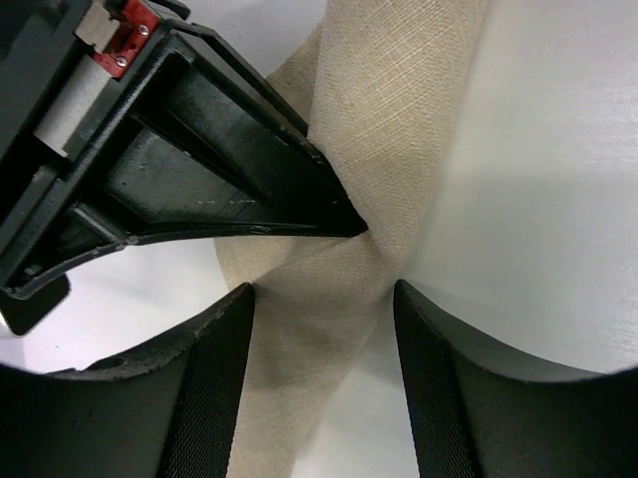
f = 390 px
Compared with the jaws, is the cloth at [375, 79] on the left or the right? right
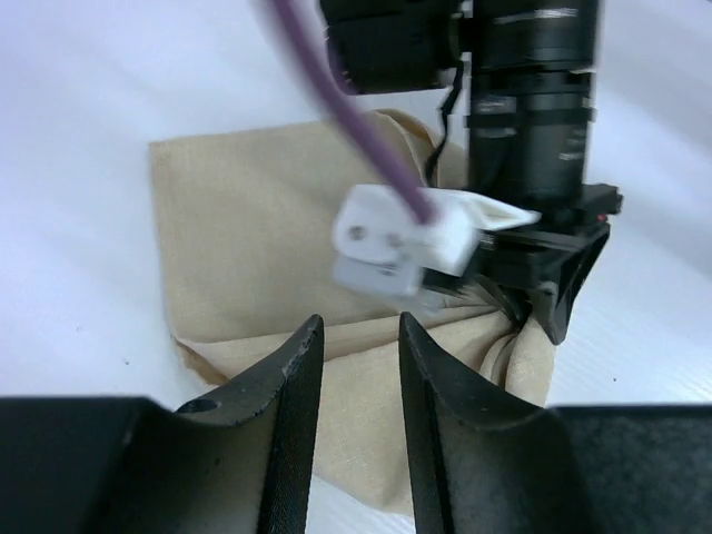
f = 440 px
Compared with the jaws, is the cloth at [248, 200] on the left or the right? left
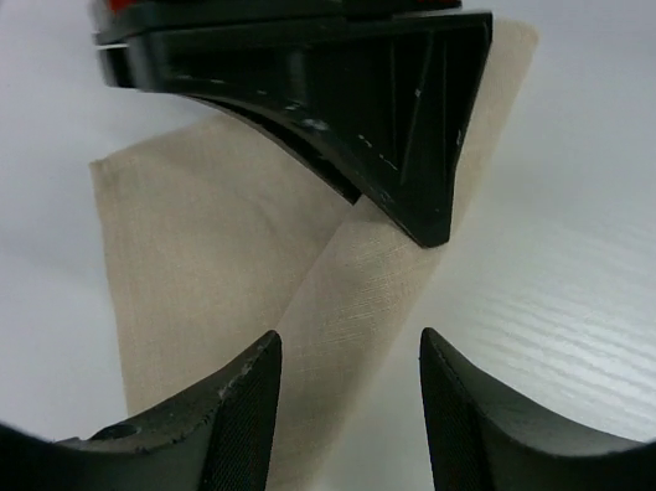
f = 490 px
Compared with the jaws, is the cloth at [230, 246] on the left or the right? left
